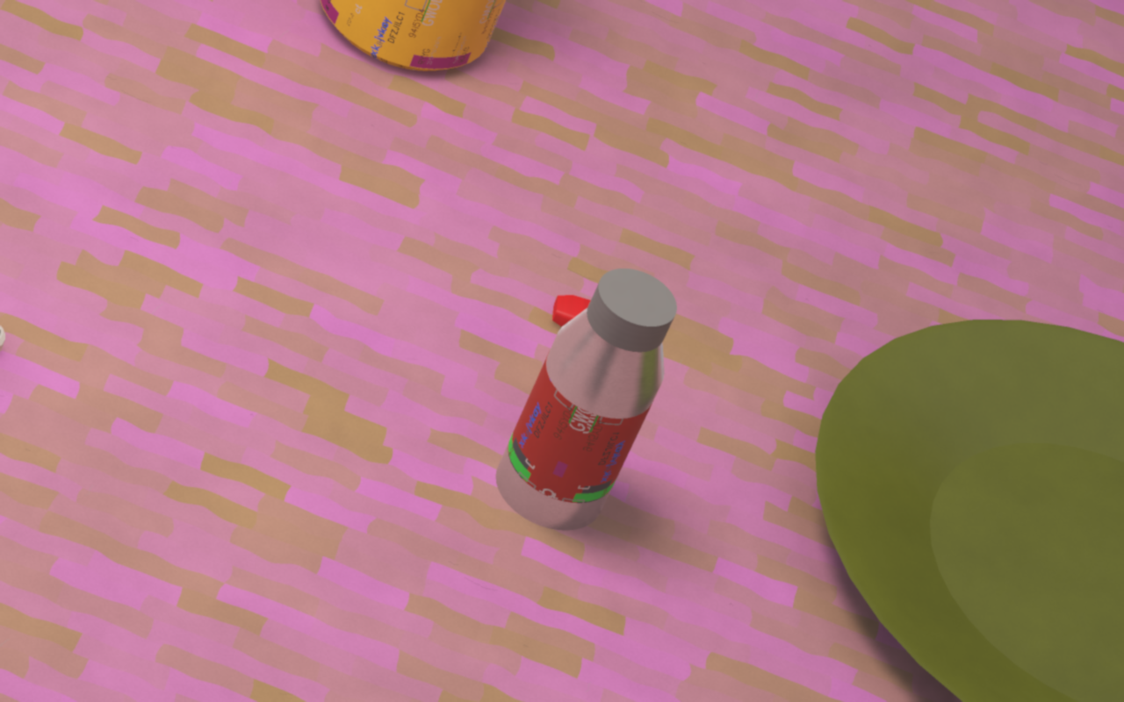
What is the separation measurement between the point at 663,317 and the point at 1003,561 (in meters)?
0.201

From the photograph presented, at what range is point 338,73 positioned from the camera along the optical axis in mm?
1623

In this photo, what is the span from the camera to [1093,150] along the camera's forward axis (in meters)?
1.761

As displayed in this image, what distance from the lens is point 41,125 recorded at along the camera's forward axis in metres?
1.537

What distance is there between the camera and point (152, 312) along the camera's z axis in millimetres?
1480

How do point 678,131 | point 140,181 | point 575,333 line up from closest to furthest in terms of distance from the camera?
point 575,333 → point 140,181 → point 678,131

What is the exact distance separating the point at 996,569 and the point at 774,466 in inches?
3.73

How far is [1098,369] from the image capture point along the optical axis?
161.8 cm

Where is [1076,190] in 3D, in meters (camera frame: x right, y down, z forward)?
(0.226, -0.071, 1.734)

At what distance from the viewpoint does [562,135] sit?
164.2 cm

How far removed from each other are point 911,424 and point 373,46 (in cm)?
27.4

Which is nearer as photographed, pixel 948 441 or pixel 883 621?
pixel 883 621

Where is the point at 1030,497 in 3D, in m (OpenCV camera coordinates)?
(0.186, 0.058, 1.564)

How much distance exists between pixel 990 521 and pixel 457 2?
0.305m

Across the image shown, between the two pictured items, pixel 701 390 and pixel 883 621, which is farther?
pixel 701 390

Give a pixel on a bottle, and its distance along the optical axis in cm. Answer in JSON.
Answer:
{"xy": [588, 403], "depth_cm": 142.4}

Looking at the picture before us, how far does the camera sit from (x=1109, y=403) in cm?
161.2

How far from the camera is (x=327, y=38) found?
1638 millimetres
